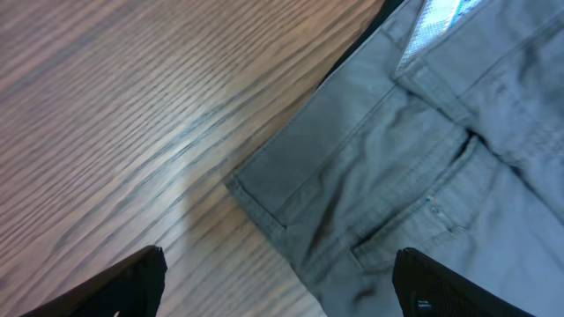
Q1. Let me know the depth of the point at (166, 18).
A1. The camera is 18.2 centimeters from the point at (166, 18).

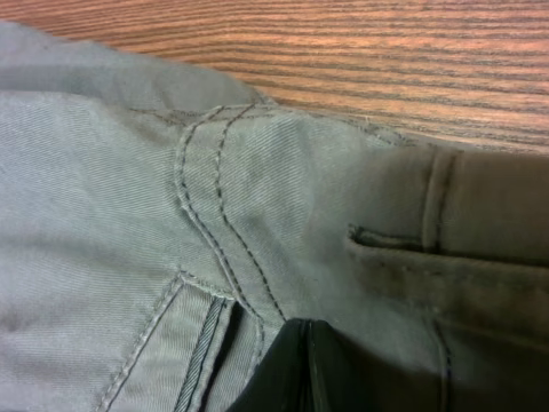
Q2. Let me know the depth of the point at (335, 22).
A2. The camera is 12.9 centimeters from the point at (335, 22).

